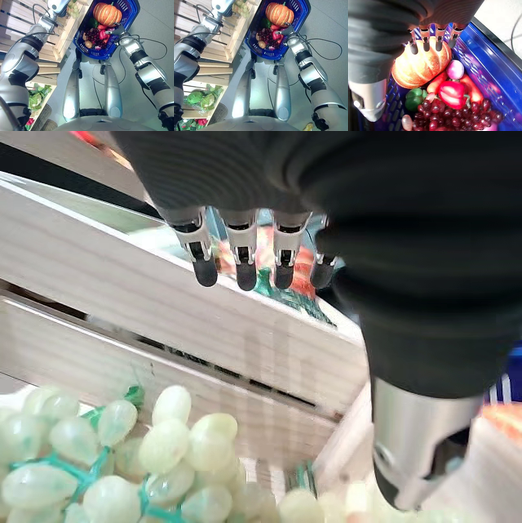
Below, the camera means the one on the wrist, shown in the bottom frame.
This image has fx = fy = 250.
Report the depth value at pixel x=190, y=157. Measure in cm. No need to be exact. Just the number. 6
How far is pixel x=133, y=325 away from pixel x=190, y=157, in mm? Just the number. 181
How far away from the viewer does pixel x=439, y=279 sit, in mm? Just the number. 45
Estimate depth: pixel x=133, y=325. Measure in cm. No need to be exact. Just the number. 21
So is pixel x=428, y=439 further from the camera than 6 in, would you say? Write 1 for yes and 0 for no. 0
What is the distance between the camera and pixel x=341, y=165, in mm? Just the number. 44
